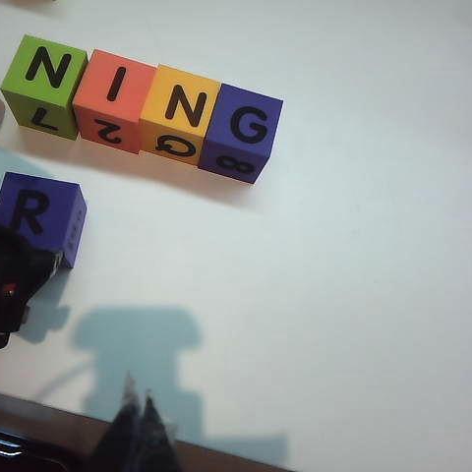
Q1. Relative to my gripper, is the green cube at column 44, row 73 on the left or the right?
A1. left

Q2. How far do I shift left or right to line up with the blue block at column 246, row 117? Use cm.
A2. right by 5.2

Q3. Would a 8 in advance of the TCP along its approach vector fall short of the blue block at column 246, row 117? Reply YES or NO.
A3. YES.

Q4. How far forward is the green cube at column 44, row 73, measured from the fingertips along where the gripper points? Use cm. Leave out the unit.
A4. 28.6

